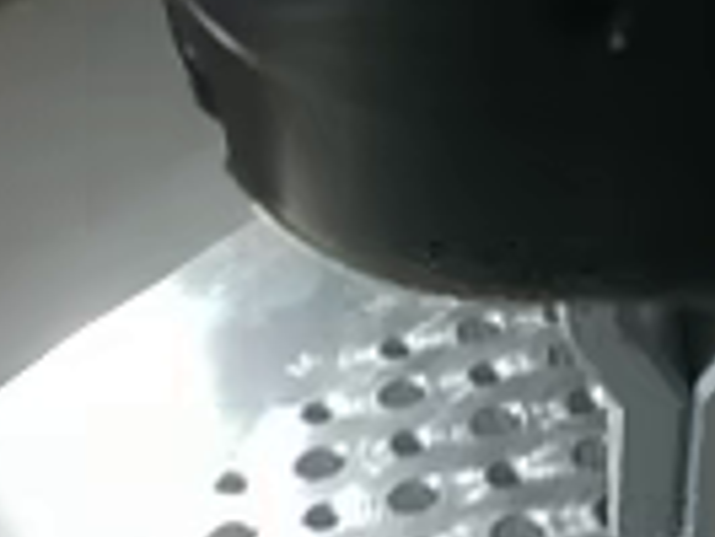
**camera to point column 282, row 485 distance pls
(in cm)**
about 25.4 cm

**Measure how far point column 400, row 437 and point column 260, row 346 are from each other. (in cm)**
about 4.3 cm

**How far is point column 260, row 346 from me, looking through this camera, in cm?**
about 29.1 cm

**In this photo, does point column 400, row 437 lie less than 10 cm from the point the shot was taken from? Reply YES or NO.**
NO

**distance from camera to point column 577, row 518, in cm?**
about 23.0 cm

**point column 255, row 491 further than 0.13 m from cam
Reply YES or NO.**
YES

